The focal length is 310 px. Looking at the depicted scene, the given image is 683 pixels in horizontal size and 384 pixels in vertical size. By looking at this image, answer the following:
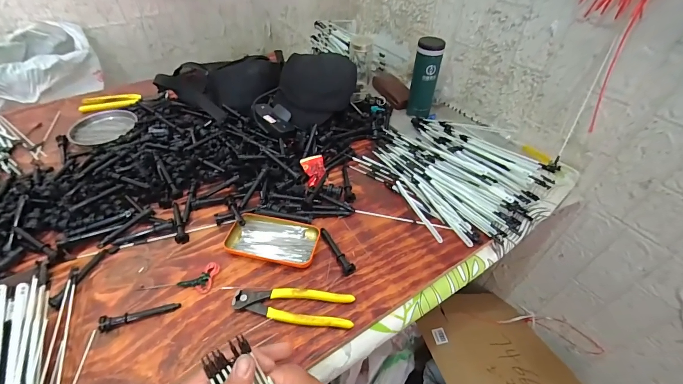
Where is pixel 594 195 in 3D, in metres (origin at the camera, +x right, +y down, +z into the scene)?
(0.529, 0.006, 0.654)

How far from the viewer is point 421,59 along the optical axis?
2.393ft

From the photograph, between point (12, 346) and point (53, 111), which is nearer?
point (12, 346)

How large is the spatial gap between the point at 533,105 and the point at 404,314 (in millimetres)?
551

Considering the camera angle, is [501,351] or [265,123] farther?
[501,351]

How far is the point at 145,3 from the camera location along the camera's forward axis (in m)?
1.515

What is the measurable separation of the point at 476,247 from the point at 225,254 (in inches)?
16.27

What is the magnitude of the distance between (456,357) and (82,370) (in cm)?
75.2

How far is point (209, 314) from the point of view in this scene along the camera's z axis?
0.434 m

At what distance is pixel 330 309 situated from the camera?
0.440 metres

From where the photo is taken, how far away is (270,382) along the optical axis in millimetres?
296

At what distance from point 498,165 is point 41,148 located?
991mm

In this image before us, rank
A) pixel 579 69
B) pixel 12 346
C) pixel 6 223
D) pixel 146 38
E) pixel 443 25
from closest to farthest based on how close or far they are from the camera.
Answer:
pixel 12 346
pixel 6 223
pixel 579 69
pixel 443 25
pixel 146 38

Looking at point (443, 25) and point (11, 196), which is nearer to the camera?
point (11, 196)

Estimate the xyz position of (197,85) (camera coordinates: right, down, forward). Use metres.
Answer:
(-0.363, -0.268, 0.787)

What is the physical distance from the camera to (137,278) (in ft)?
1.550

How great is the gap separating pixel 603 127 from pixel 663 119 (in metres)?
0.082

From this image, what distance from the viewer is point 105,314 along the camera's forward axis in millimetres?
436

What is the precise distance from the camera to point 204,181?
2.009 ft

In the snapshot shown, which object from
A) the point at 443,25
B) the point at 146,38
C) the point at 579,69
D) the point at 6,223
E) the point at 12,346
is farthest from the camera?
the point at 146,38

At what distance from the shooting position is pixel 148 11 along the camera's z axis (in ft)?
5.042

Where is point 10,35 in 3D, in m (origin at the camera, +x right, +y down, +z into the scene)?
(-1.375, -0.650, 1.298)

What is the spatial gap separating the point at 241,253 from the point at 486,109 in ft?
2.221
